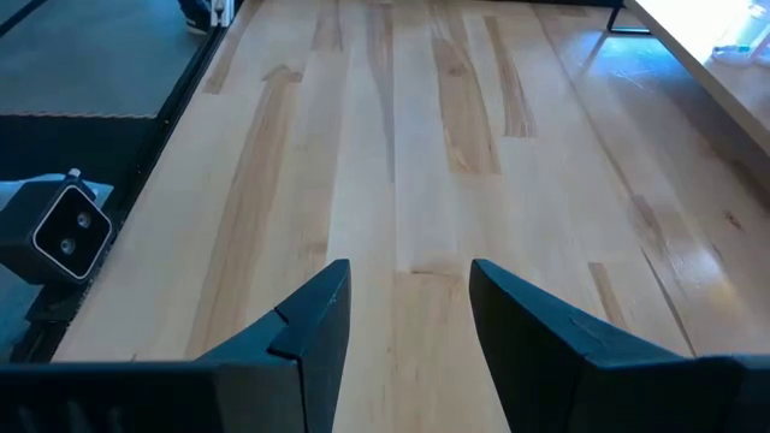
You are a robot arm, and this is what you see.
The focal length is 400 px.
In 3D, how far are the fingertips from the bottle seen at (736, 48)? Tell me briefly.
The bottle seen at (736, 48) is located 432 millimeters from the end effector's fingertips.
